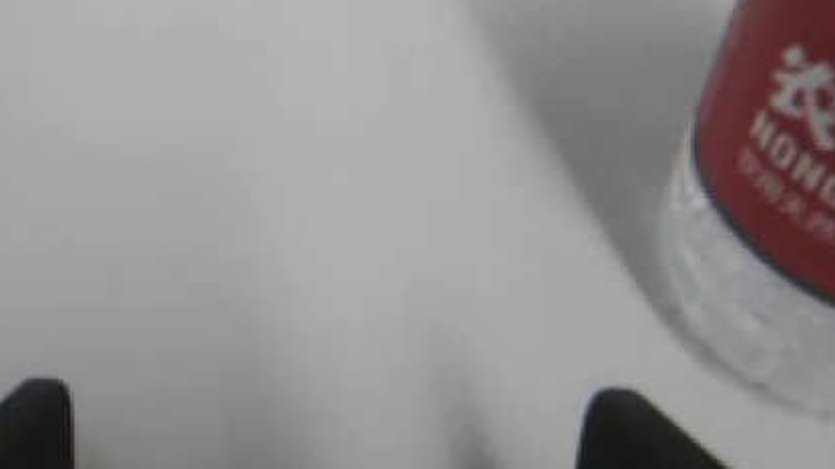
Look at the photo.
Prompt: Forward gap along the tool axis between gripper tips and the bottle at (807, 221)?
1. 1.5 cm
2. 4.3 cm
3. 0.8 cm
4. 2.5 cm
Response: 4

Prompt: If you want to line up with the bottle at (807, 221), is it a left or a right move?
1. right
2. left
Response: 1

